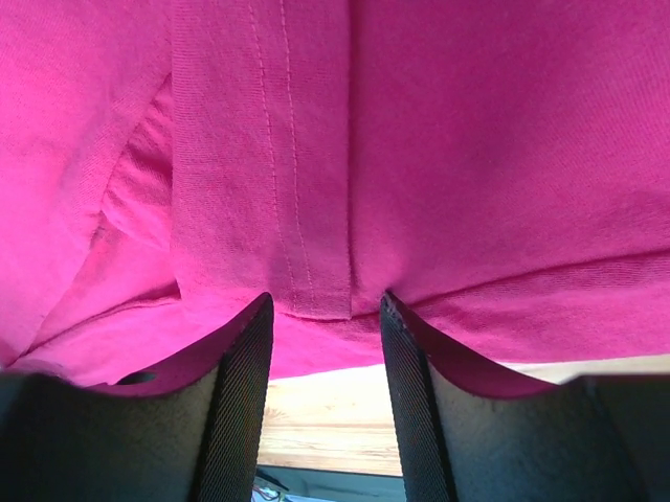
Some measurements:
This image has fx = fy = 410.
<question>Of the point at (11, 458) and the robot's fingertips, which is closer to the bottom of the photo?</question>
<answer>The point at (11, 458) is closer to the bottom edge than the robot's fingertips.</answer>
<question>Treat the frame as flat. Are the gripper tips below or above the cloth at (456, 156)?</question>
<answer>In the frame, the gripper tips are below the cloth at (456, 156).</answer>
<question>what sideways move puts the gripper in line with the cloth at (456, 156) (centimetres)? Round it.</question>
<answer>It's 3 centimetres to the right.</answer>
